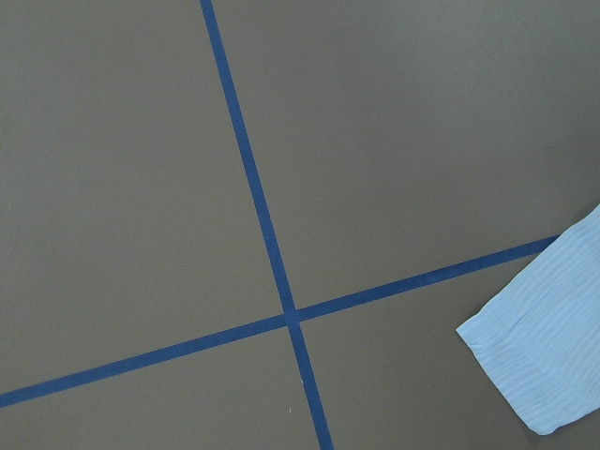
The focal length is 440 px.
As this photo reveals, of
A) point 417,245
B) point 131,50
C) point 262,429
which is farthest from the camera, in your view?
point 131,50

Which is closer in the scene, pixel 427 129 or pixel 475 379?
pixel 475 379

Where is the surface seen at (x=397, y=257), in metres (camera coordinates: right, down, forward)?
(0.080, 0.024, 0.357)

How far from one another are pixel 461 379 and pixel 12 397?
13.70 inches

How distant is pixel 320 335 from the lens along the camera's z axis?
34.5 centimetres

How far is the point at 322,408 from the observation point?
337 mm

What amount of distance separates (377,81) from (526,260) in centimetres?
19.7

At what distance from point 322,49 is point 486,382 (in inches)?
12.19

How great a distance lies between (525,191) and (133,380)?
1.158 ft

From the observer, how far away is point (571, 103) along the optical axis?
1.254 feet

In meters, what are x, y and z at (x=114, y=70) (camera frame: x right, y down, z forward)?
(-0.161, -0.136, 0.378)

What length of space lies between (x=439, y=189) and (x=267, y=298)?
16.9 cm

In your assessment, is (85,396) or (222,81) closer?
(85,396)

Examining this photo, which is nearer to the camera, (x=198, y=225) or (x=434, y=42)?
(x=198, y=225)

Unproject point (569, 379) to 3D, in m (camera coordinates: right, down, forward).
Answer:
(0.210, 0.119, 0.340)

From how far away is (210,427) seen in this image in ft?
1.091

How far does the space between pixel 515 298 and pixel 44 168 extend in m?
0.401

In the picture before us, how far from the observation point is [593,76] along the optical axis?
1.271ft

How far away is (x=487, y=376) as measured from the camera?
0.343 metres

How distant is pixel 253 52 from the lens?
0.384 m

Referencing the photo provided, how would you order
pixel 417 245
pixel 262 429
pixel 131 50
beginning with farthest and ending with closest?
pixel 131 50 → pixel 417 245 → pixel 262 429

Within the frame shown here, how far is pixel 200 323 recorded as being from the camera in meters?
0.345

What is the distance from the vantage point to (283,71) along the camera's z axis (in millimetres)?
381
